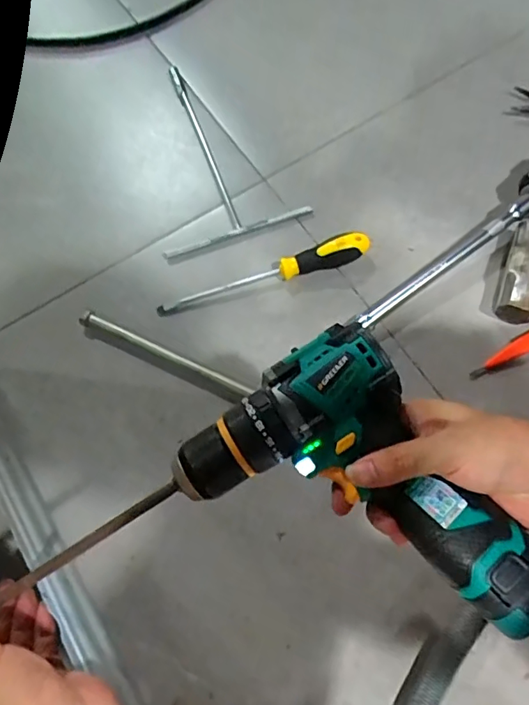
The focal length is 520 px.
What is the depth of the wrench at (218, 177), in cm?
67.0
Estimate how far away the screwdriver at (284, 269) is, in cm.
58.5
